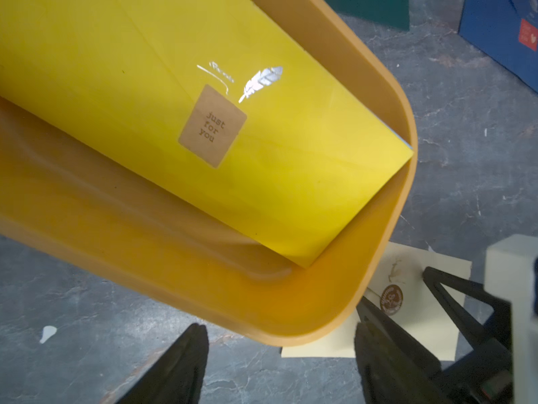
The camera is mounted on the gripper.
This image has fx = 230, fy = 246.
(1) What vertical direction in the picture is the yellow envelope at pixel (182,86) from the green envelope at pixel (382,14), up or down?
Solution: Down
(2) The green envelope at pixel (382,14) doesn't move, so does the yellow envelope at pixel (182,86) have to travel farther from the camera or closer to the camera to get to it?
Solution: Farther
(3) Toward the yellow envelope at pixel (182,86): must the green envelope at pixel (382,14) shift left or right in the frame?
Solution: Left
